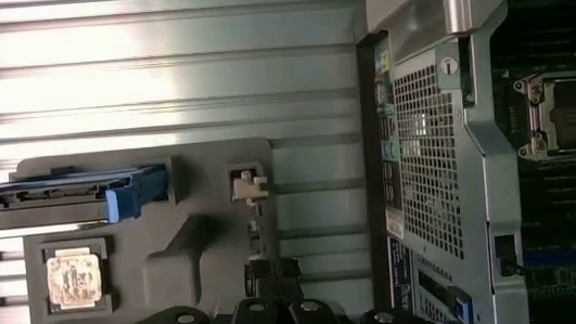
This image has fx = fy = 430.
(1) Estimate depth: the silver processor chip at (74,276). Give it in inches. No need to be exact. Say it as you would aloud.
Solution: fourteen inches
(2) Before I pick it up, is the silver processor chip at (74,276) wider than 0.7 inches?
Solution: yes
